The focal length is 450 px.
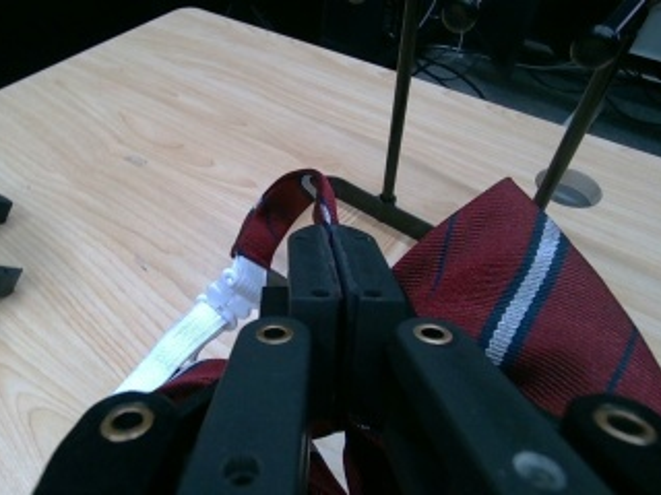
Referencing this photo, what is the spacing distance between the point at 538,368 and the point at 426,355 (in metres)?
0.034

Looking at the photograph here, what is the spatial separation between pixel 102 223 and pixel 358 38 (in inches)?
58.47

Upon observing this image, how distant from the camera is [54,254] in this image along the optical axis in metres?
0.319

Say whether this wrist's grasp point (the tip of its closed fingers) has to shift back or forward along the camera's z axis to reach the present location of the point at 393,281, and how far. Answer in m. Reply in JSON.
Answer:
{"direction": "back", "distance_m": 0.027}

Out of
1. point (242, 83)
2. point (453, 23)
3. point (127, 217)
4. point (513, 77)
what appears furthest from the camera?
point (513, 77)

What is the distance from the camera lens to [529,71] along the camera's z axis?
68.46 inches

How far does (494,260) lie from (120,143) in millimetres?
401

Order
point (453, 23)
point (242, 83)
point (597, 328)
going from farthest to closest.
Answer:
1. point (242, 83)
2. point (453, 23)
3. point (597, 328)

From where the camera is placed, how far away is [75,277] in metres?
0.305

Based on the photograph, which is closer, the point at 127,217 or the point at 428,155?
the point at 127,217

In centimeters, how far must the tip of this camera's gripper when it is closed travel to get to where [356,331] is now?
3.4

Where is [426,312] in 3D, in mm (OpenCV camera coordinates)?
(21, 14, 100)

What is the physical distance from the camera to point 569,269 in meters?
0.096

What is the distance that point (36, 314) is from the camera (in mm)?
284

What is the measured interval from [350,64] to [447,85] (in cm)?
126.8

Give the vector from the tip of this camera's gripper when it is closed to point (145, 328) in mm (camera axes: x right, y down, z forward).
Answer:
(-118, 46, 167)

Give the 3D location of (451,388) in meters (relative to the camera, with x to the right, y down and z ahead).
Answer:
(0.016, 0.019, 0.060)

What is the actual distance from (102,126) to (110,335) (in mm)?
246

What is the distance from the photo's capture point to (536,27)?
70.80 inches

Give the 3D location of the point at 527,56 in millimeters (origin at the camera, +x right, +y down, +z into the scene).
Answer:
(753, -735, 1788)

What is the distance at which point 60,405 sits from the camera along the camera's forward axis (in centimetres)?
24.5

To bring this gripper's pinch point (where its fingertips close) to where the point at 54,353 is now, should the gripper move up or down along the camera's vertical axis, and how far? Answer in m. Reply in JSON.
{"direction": "down", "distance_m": 0.060}

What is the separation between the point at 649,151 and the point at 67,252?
1.643 meters

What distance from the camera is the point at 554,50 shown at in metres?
1.762

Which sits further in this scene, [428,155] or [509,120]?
[509,120]

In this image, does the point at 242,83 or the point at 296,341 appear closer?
the point at 296,341

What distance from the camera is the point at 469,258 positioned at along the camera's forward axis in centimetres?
10.2
